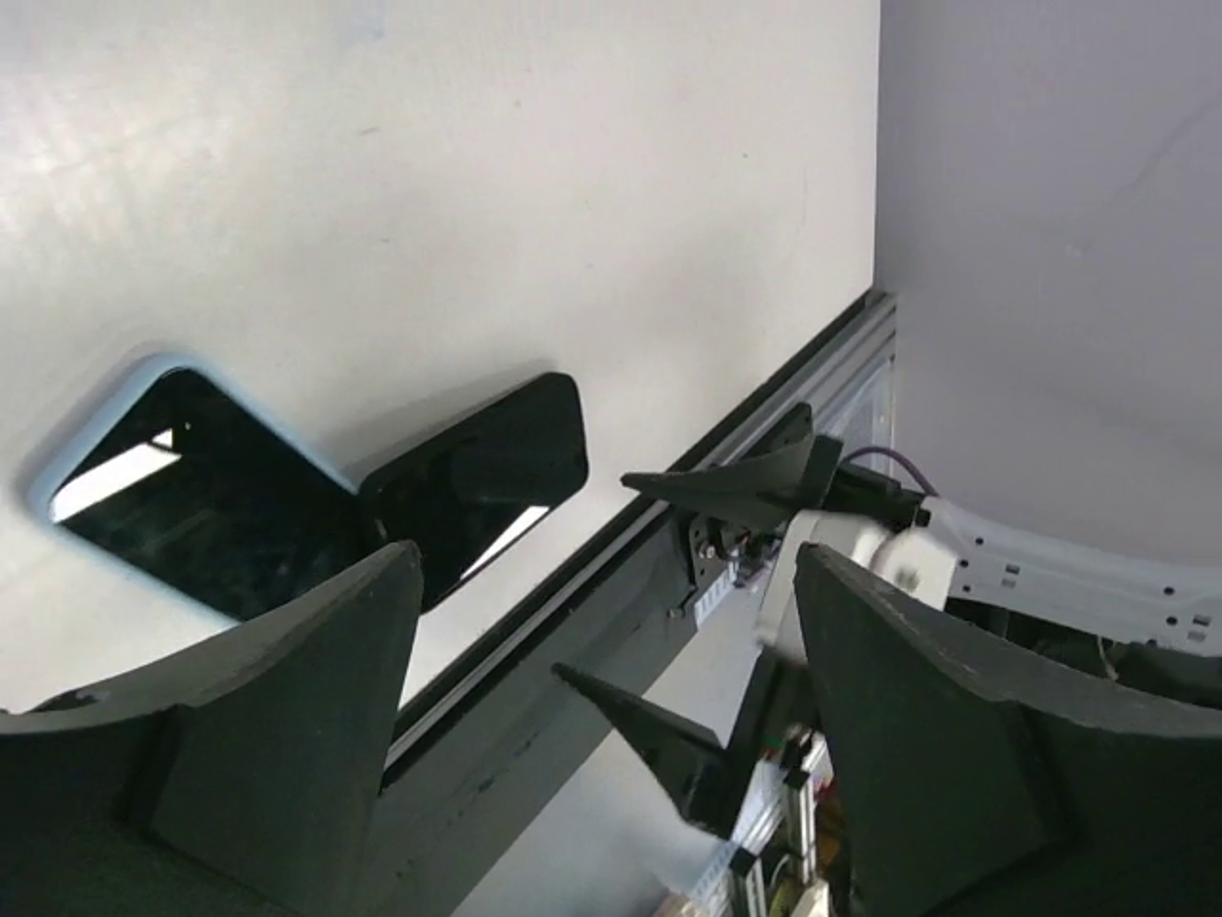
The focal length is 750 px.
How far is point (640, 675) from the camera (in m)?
0.574
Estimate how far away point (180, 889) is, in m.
0.072
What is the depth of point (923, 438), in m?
0.876
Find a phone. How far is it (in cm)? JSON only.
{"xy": [180, 482], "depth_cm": 26.7}
